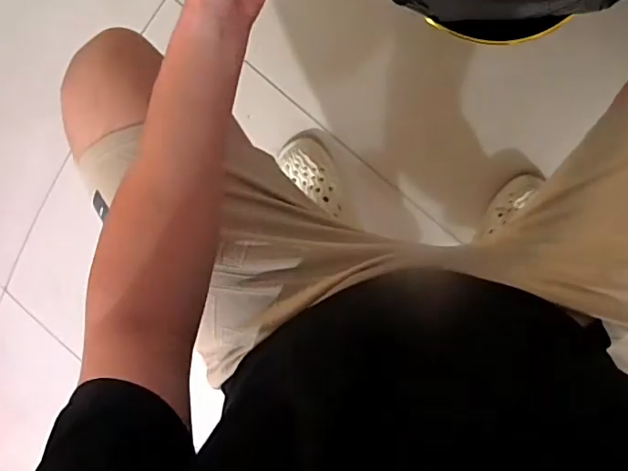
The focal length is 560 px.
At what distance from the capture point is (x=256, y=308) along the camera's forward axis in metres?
0.528

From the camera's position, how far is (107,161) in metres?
0.494

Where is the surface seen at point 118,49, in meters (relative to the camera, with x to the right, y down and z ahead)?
(-0.196, -0.172, 0.497)

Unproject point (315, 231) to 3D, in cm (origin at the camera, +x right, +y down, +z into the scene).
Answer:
(0.2, -0.4, 54.2)

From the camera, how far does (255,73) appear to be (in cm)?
88.2

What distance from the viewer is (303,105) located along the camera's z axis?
88.2 cm

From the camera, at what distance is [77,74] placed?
1.624 ft

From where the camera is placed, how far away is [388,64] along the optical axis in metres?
0.823

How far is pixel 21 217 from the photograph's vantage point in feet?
3.650

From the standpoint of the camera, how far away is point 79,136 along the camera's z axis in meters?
0.500

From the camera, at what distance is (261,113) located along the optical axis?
2.968 ft
